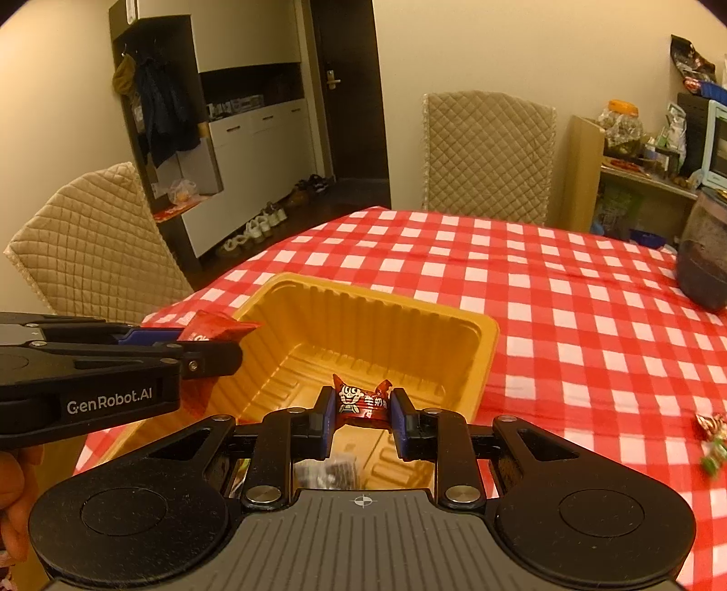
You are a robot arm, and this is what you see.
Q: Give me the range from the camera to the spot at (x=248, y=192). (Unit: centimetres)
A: 227.1
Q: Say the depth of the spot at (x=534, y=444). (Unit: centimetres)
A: 7.6
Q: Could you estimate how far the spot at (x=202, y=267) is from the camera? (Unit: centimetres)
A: 204.8
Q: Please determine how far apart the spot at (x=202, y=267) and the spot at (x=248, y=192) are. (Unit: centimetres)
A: 65.6
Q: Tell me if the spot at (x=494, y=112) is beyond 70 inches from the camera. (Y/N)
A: N.
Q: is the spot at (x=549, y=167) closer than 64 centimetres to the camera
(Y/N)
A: N.
